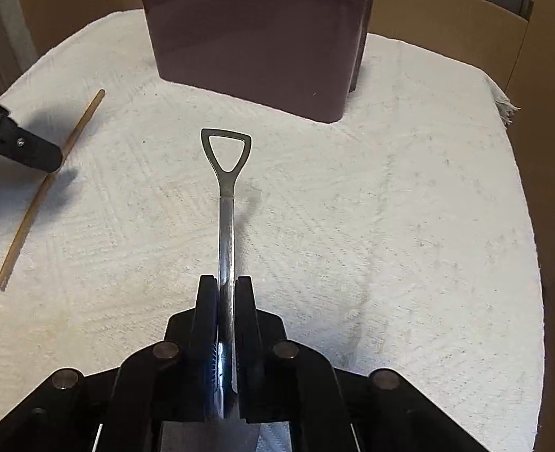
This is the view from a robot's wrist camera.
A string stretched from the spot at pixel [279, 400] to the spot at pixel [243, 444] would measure 56 millimeters.
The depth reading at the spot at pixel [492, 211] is 202 millimeters.
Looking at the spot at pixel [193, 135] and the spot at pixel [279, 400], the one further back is the spot at pixel [193, 135].
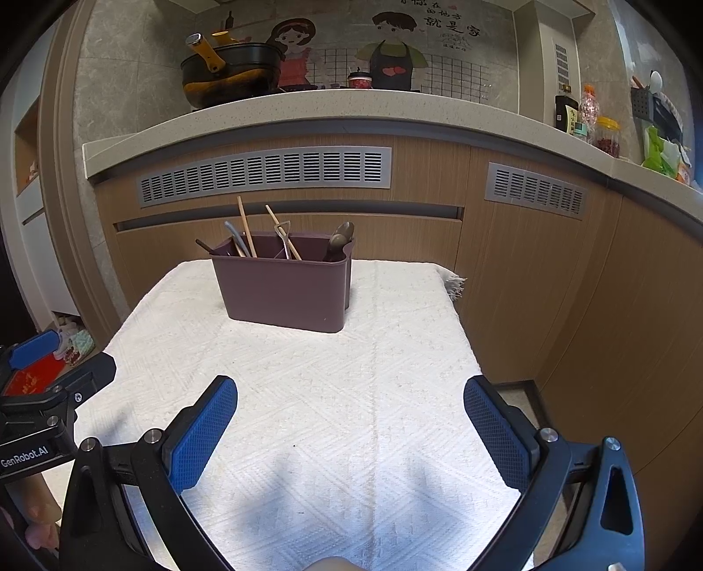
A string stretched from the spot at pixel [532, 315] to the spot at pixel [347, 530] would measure 687 millimeters.
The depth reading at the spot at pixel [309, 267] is 308 millimeters.
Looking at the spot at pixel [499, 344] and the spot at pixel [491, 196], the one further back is the spot at pixel [499, 344].
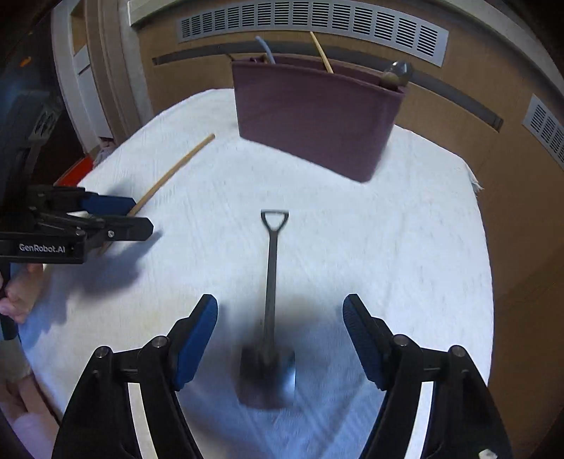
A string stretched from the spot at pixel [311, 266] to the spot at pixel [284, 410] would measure 102 millimeters.
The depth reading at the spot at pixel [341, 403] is 101 millimeters.
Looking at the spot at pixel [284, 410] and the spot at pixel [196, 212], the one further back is the spot at pixel [196, 212].
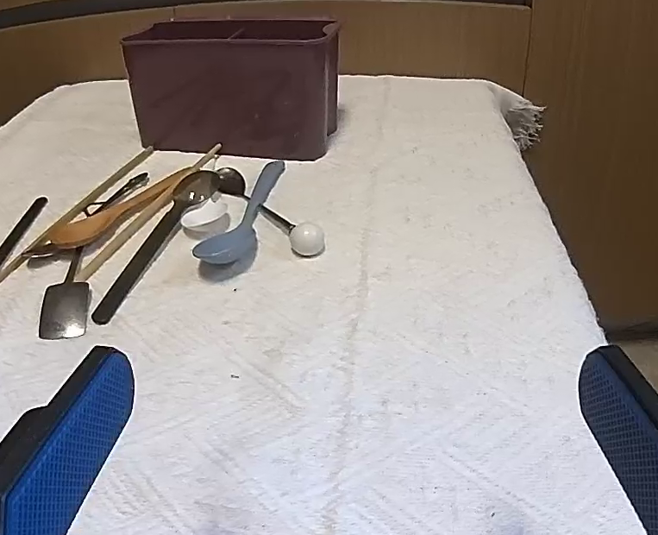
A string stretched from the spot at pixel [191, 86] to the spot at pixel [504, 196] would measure 271 millimeters.
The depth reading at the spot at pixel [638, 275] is 770 millimeters.
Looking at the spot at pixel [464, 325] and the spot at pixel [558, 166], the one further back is the spot at pixel [558, 166].
